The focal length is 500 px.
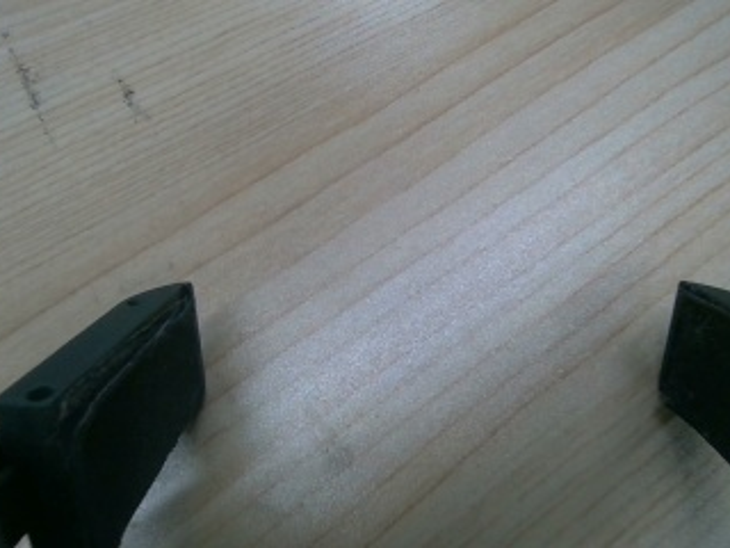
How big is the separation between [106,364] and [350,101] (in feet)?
0.283

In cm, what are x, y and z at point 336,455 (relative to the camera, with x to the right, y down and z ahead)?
(-0.5, 3.4, 9.4)

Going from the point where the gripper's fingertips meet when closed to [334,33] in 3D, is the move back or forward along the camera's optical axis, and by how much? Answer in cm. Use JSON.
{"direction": "forward", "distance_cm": 1.8}

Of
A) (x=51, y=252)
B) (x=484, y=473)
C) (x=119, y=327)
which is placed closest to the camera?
(x=119, y=327)

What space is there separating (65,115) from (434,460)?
12.1cm

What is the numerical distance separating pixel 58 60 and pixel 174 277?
0.242 ft

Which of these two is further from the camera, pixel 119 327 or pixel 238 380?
pixel 238 380

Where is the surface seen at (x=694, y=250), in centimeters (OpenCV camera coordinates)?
(7.2, -0.5, 10.5)

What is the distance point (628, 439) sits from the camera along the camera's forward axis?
0.303ft

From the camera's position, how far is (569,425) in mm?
94

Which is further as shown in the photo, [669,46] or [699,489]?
[669,46]

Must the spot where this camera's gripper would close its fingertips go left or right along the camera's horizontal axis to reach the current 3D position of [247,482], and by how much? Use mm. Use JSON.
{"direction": "left", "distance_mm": 34}

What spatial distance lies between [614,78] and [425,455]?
0.336 ft

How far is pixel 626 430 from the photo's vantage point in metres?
0.093

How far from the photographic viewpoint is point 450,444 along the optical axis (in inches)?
3.68

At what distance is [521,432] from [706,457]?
0.034m

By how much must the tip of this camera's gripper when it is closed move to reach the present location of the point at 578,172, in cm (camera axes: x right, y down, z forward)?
(3.7, -3.1, 0.0)

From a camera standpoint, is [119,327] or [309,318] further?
[309,318]

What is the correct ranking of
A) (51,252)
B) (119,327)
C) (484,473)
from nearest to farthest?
(119,327) < (484,473) < (51,252)

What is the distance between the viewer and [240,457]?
0.094 metres

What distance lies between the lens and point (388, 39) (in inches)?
5.11

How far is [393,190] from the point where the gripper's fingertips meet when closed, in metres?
0.027

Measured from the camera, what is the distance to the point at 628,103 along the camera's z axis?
4.71 inches

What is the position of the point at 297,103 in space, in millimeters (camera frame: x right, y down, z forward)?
(-17, -42, 124)

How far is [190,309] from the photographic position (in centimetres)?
8.2

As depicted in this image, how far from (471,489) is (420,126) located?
8.1cm

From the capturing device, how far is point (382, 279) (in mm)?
106
